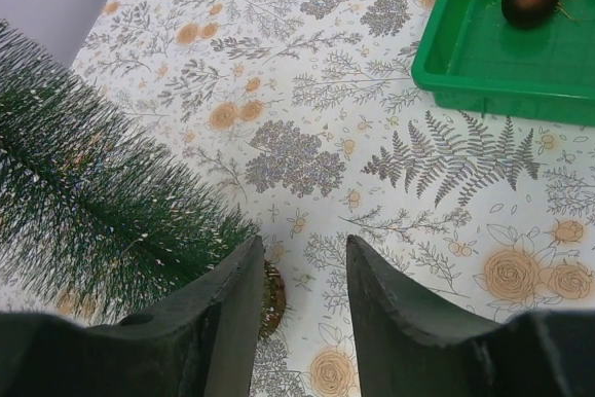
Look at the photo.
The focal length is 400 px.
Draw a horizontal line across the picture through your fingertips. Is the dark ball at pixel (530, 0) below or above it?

above

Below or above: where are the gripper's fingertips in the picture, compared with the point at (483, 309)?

above

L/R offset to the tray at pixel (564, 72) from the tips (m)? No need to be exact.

right: 0.24 meters

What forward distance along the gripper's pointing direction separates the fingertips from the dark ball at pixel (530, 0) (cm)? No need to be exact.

28 centimeters

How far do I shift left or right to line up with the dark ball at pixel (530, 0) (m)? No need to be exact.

right: 0.20 meters

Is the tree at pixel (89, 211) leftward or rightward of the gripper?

left

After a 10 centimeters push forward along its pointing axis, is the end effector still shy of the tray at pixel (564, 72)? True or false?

true

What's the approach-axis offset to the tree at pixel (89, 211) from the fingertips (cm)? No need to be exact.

6 centimeters

